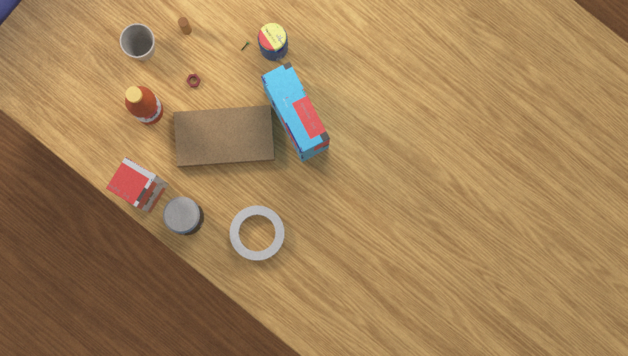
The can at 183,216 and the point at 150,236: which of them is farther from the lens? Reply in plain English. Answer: The farther one is the point at 150,236.
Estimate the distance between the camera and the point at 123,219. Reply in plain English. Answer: It's about 339 cm away.
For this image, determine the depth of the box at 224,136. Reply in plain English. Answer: The camera is 255 cm from the box at 224,136.
